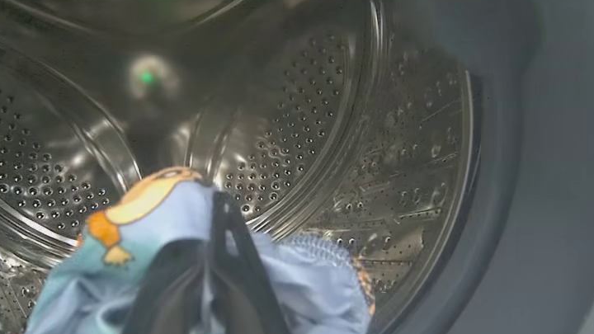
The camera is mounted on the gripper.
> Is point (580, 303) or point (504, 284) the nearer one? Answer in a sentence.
In this photo, of point (580, 303) and point (504, 284), the one closer to the camera is point (580, 303).
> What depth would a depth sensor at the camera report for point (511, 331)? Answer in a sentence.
Measured from the camera, point (511, 331) is 20.0 cm away.
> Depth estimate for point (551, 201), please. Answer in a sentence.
Measured from the camera, point (551, 201) is 19.1 cm away.
